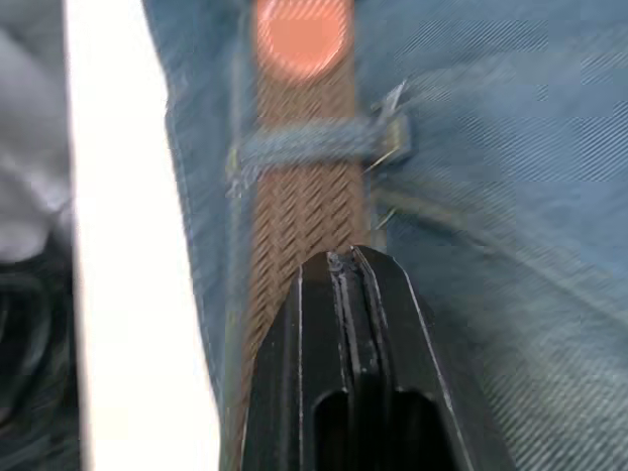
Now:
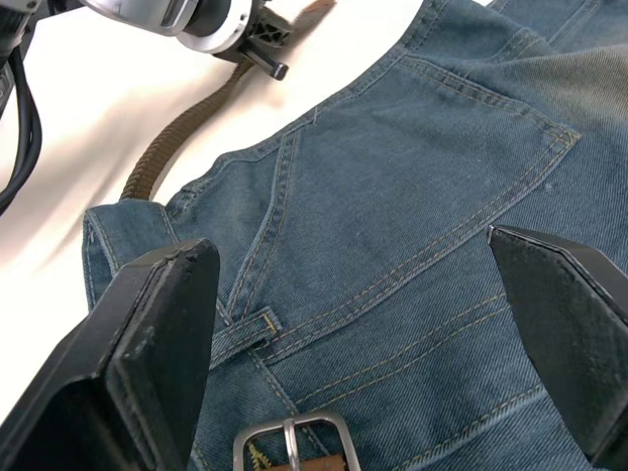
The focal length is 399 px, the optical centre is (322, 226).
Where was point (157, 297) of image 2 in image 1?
on the gripper
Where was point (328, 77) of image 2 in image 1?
out of view
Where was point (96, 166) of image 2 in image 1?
out of view
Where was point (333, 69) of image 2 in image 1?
out of view
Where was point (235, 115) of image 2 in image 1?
out of view
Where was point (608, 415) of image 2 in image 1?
on the gripper
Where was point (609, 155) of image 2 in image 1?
out of view
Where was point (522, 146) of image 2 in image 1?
out of view
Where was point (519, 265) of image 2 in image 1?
on the gripper
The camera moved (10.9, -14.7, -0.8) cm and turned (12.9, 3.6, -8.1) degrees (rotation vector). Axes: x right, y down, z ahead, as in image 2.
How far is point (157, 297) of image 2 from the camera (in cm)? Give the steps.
Same point in image 1: it moves with the camera, so can't triangulate
Estimated depth ≈ 6.7 cm
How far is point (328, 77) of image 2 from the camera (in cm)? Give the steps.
Same point in image 1: out of view, so can't triangulate
Estimated depth ≈ 33.5 cm
